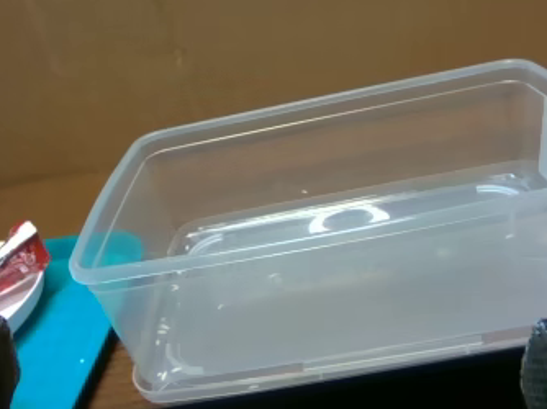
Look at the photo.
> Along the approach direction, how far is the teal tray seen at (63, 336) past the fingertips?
23.1cm.
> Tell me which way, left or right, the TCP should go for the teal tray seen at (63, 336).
Left.
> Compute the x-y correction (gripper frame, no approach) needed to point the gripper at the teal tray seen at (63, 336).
Left by 15.5cm and down by 22.0cm.
